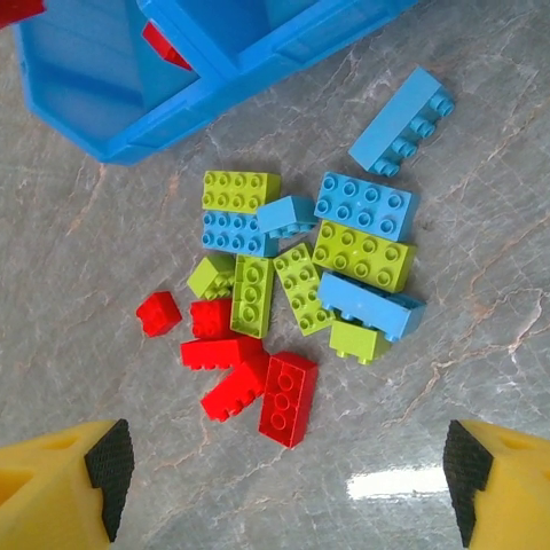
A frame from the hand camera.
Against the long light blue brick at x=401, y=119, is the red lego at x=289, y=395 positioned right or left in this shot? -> Left
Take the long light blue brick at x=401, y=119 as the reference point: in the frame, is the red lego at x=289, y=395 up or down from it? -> Down
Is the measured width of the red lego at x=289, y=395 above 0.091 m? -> No
